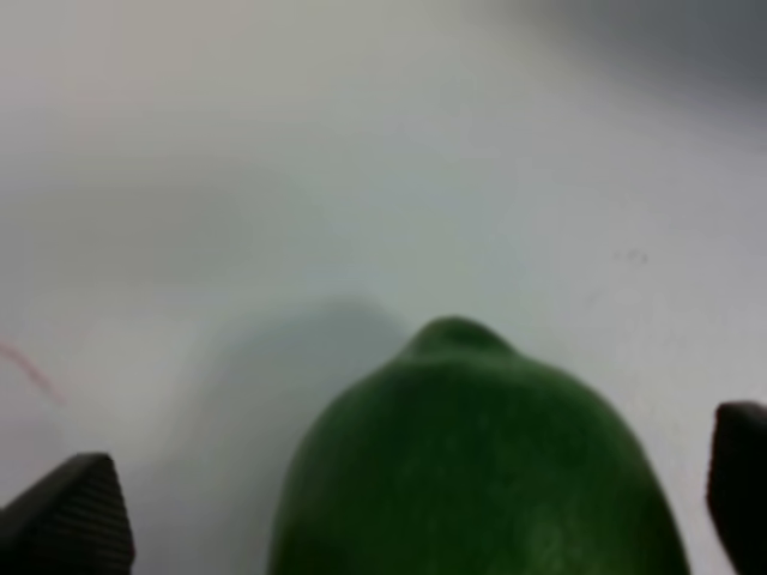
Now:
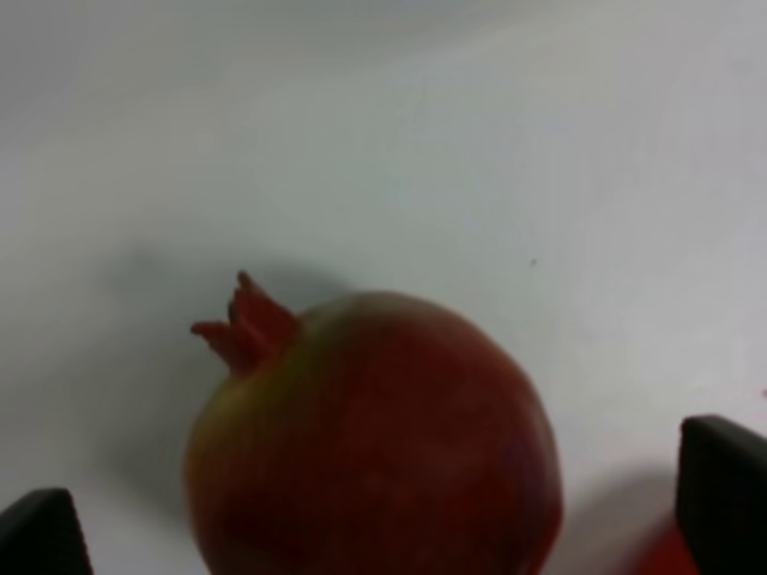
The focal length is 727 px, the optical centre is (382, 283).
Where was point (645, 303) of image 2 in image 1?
out of view
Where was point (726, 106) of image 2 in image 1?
out of view
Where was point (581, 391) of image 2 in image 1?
out of view
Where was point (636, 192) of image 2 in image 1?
out of view
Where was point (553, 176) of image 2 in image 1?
out of view
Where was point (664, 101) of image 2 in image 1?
out of view
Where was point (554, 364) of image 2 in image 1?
out of view
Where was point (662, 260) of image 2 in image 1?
out of view
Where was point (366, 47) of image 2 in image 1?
out of view
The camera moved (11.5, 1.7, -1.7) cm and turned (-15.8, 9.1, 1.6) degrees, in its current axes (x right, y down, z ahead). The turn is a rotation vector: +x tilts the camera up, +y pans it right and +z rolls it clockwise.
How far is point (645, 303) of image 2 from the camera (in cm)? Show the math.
Same point in image 1: out of view, so can't triangulate
Depth by eye: about 18.3 cm
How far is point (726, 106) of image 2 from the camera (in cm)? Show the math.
Same point in image 1: out of view, so can't triangulate
Depth by eye: about 18.4 cm
